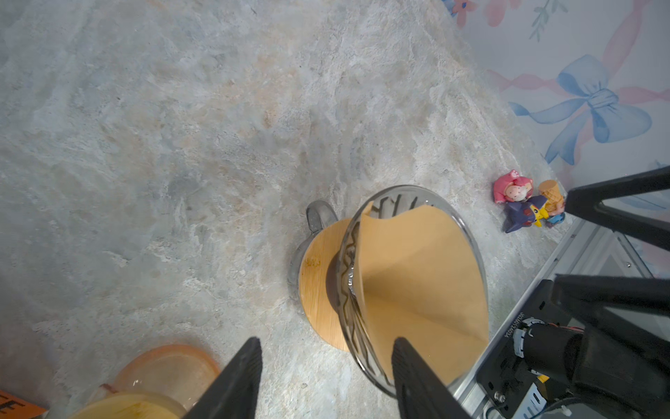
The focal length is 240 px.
Please report the left/right offset of the brown paper coffee filter at pixel (x=417, y=278) from the gripper. right: 6.3 cm
Depth estimate for the brown paper coffee filter at pixel (x=417, y=278), please. 16.5 cm
